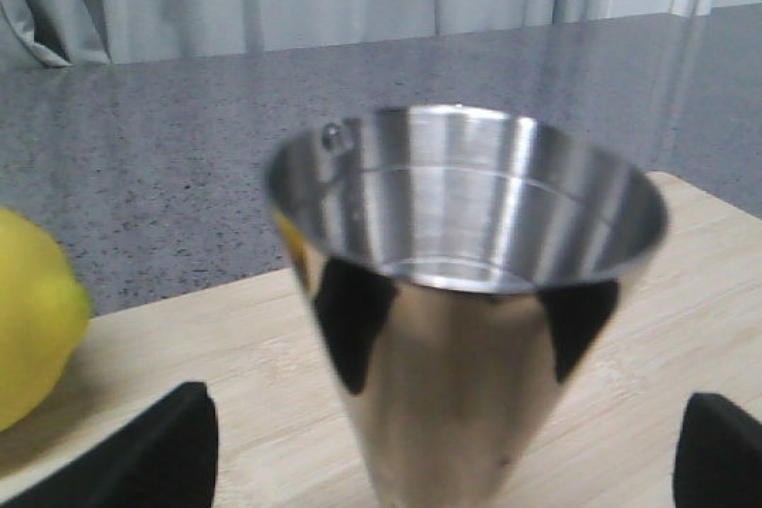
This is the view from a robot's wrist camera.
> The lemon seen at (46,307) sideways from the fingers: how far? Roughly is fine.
left: 9 cm
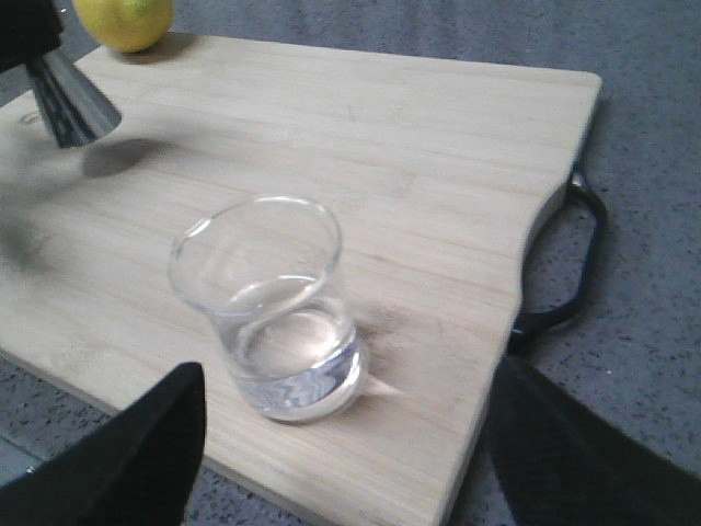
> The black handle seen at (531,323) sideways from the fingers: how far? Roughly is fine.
right: 7 cm
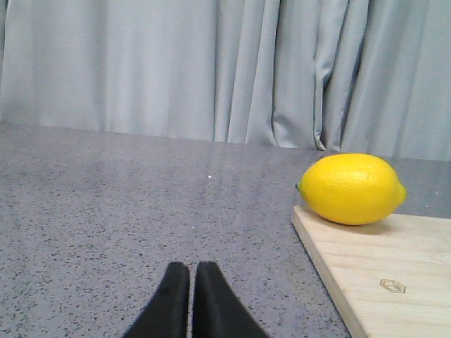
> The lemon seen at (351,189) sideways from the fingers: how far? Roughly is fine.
right: 14 cm
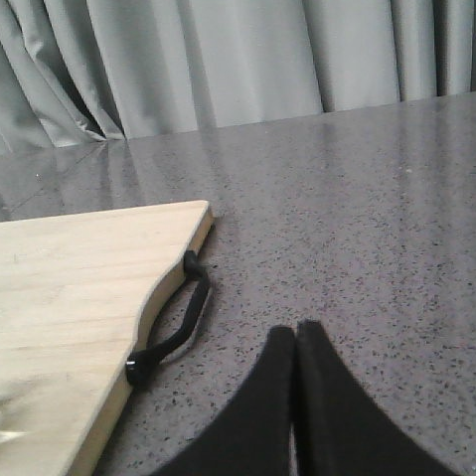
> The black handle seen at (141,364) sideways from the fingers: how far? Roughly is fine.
left: 7 cm
